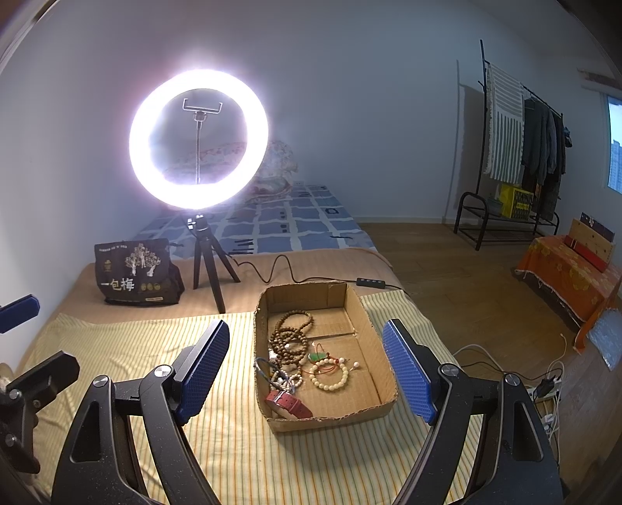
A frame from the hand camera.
Which is at a greater distance from the camera, point x=474, y=117 or the shallow cardboard box seen at x=373, y=342?
Point x=474, y=117

How far into the scene is the striped yellow cloth seen at x=136, y=342, counting from the camera (meters)?
0.366 m

distance from camera to the black tripod seen at x=208, y=258 (meters)?
0.460 m

Is point x=341, y=166 in excess of 2 m from the lens? Return a boolean.
False

I want to know how far the black snack bag seen at x=136, y=272 is from the camera. Report lengths in meters.
0.448 m

